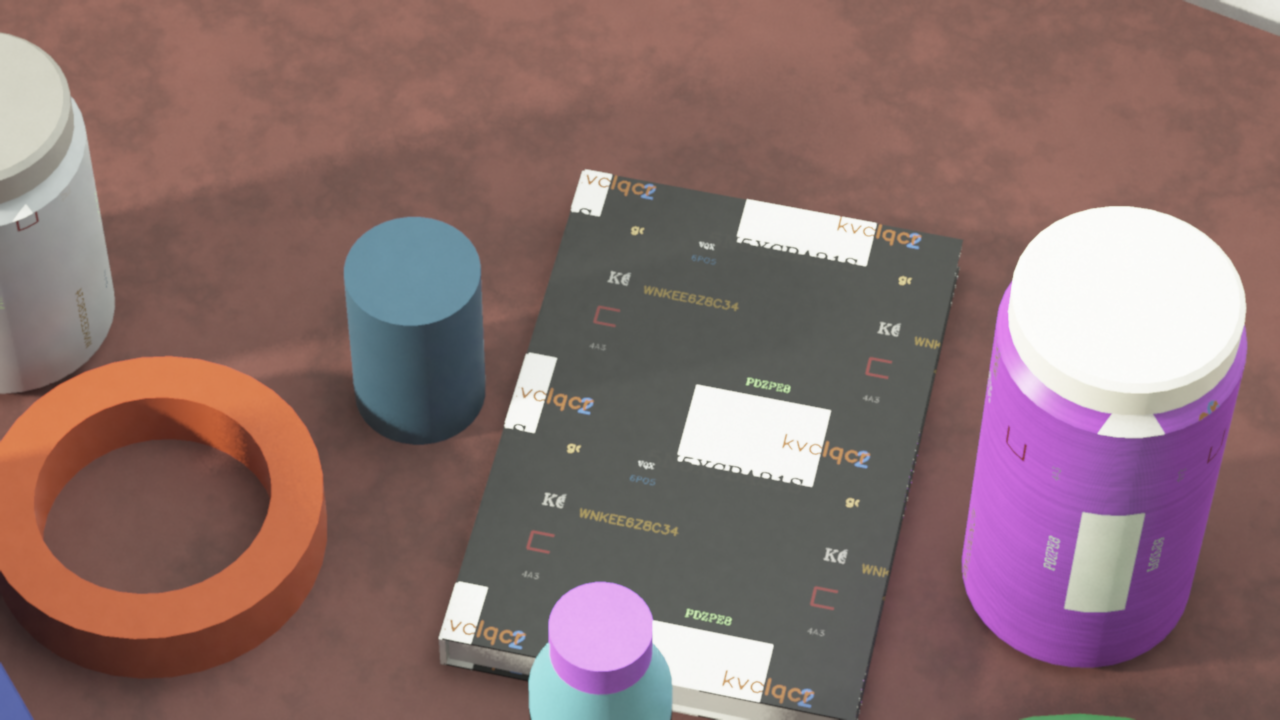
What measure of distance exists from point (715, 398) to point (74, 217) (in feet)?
0.711

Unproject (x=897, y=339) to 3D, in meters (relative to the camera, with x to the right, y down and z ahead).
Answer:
(0.086, -0.007, 1.233)

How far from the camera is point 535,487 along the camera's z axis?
1.196 metres

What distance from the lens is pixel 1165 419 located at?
3.502 ft

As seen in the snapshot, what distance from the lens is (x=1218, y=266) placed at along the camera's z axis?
42.47 inches

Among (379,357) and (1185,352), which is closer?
(1185,352)

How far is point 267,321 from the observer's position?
49.40 inches

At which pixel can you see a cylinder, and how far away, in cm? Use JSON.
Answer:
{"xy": [416, 330], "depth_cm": 117.4}

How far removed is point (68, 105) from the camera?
1164mm

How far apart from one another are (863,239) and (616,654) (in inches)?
9.91

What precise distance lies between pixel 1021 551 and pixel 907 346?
0.120m

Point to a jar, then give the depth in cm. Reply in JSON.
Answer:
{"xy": [1103, 435], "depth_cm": 106.8}

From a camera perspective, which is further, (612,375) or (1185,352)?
(612,375)

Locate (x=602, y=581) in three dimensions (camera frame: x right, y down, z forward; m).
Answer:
(-0.012, 0.070, 1.175)

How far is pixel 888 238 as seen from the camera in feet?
4.126

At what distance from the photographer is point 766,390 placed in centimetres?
122.0

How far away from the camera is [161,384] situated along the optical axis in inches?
47.61

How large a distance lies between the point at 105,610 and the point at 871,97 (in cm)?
34.2

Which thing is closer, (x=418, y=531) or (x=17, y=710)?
(x=17, y=710)
